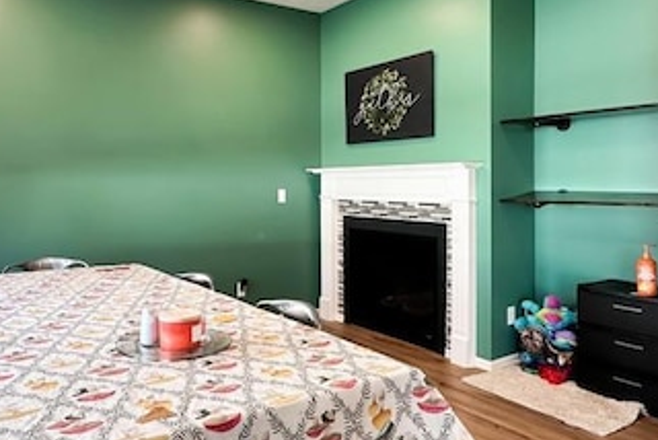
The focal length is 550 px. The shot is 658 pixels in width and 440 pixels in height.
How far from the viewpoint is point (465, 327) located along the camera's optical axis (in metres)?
3.84

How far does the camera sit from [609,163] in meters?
3.63

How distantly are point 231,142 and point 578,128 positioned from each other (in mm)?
2435

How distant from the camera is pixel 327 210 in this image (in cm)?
483

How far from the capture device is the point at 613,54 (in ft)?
11.8

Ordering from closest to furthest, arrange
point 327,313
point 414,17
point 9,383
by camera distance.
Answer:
point 9,383
point 414,17
point 327,313

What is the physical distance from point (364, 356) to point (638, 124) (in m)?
2.82

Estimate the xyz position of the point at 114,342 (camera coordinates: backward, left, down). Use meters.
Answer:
(-1.45, 0.60, 0.34)

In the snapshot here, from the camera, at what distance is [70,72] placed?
3590 mm

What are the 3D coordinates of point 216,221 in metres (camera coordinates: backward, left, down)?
(-4.36, 0.92, 0.01)

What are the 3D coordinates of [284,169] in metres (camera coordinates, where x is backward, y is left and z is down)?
(-4.78, 0.42, -0.44)

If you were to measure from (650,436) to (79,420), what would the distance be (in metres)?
2.77

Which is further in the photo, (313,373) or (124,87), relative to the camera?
(124,87)

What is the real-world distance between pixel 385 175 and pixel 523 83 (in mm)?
1096

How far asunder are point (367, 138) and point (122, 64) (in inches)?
77.9

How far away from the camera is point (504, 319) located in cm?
381

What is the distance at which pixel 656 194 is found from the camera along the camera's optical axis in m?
3.42

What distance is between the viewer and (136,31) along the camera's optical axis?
3881 mm

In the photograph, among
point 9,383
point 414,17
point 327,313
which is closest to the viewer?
point 9,383

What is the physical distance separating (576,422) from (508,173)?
157cm

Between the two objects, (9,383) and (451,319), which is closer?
(9,383)

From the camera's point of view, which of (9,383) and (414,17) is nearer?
(9,383)

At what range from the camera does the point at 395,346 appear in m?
4.24
